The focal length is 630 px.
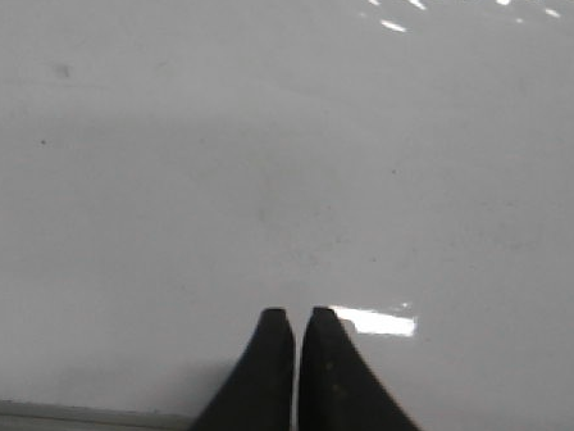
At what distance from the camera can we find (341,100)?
6.24 inches

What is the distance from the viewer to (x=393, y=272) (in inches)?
6.07

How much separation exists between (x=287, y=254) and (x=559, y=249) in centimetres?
6.7

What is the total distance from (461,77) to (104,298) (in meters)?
0.103

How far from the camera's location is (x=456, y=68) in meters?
0.159

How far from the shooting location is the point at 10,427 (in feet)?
0.463

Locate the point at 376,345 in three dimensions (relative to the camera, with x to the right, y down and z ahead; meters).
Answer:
(0.021, 0.031, 0.152)

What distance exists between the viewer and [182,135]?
6.18 inches

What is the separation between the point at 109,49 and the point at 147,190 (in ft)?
0.123

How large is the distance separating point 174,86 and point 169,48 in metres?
0.010

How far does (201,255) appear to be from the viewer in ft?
0.504

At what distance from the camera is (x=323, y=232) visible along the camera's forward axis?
155 mm

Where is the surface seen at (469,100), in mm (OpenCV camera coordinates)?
(46, -29, 158)

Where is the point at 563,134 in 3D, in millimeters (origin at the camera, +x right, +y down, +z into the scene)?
(70, -21, 159)

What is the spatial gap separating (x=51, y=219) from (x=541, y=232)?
119mm

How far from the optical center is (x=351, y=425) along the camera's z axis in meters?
0.078

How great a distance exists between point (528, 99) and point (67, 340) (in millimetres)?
127

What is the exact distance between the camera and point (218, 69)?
159 millimetres
